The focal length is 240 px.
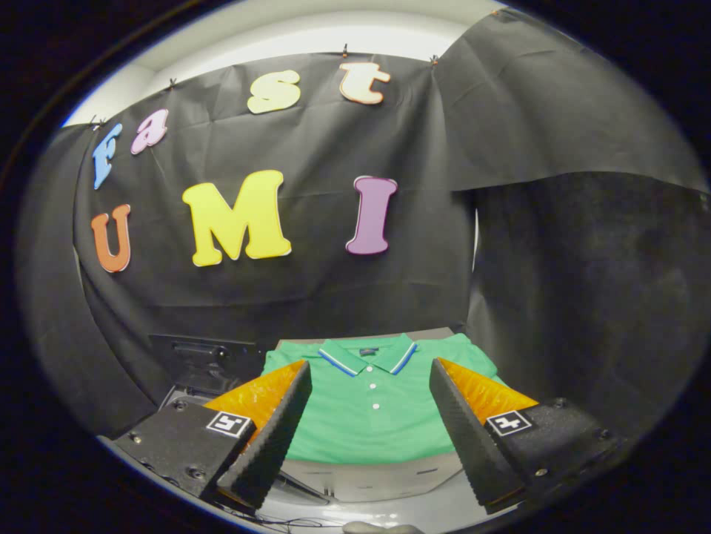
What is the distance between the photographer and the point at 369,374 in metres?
0.342

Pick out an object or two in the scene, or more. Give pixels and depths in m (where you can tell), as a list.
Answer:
- thin cable (274, 521)
- folded green polo shirt (374, 415): 0.256 m

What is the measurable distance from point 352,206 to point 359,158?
0.191m

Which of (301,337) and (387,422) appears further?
(301,337)

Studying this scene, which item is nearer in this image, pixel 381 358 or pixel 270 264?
pixel 381 358

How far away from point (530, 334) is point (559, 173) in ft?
1.657

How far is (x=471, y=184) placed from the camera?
0.577 metres

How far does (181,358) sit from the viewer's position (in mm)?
460

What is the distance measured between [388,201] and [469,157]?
31.8cm

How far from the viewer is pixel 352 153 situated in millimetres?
704

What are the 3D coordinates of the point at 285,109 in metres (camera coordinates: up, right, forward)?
(0.624, -0.257, 0.622)

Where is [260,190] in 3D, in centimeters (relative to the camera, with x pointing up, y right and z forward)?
(27.6, -30.7, 68.2)

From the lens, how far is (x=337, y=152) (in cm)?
69.7

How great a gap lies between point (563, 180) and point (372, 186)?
57.9 centimetres

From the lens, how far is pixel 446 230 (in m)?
0.751

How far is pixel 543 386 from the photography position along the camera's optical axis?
0.437 metres

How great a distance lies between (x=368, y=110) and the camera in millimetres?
663

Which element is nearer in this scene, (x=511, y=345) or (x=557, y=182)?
(x=557, y=182)
